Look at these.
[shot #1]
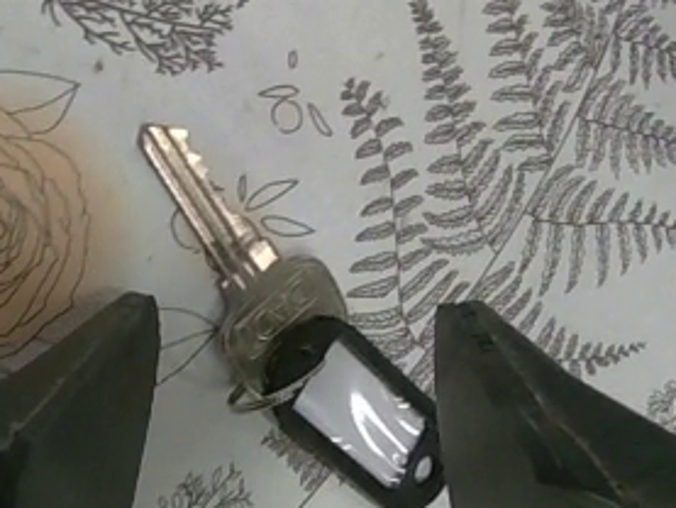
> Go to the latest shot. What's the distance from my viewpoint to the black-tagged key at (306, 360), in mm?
166 mm
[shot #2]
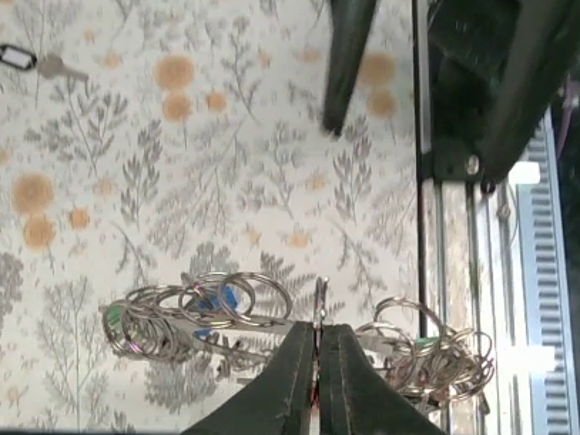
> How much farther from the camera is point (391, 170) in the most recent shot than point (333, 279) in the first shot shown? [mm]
363 mm
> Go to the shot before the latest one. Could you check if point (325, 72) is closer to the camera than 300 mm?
yes
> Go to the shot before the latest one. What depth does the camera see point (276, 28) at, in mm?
161 mm
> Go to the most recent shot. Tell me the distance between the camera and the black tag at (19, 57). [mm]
600 mm
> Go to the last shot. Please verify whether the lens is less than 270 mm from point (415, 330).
no
